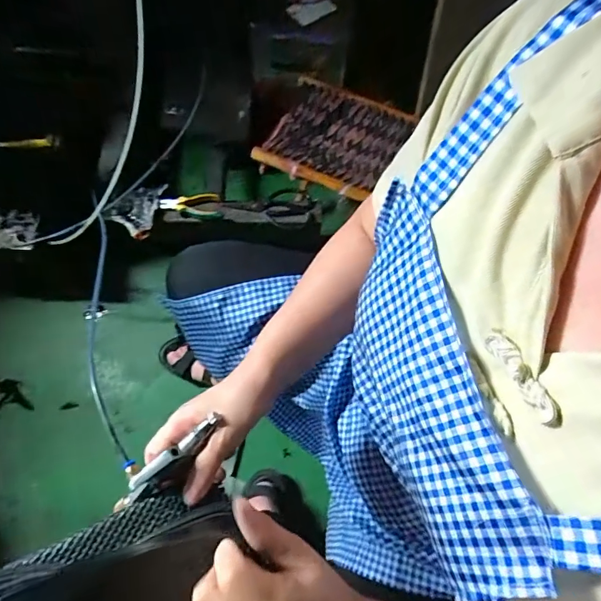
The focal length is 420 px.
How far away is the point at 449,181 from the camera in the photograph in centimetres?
26.2

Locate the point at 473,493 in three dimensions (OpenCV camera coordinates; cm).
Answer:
(9.9, 11.0, 23.9)

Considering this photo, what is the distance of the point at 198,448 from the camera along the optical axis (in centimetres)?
34.8

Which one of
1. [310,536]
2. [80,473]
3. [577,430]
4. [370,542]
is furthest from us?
[80,473]

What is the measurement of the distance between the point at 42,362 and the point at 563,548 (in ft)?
3.721

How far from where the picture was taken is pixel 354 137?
971 millimetres

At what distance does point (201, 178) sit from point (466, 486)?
1.192 metres

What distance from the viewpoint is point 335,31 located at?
1043 millimetres

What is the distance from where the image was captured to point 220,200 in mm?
1007

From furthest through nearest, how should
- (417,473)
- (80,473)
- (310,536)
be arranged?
(80,473)
(310,536)
(417,473)

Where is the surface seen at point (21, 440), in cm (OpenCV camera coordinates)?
(-67.0, 33.7, 100.9)

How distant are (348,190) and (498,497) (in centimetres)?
76.2

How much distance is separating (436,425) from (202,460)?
0.639 feet

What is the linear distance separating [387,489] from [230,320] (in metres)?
0.287

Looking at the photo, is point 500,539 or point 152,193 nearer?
point 500,539

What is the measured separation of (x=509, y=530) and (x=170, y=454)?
0.244 metres

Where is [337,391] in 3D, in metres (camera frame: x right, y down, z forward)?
(0.048, 0.119, 0.548)

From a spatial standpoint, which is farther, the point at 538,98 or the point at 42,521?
the point at 42,521

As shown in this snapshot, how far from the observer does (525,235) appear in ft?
0.706

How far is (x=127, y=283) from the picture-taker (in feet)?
3.631

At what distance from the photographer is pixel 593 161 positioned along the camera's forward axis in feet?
0.604

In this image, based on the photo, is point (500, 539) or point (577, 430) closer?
point (577, 430)

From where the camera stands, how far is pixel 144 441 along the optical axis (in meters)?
1.004
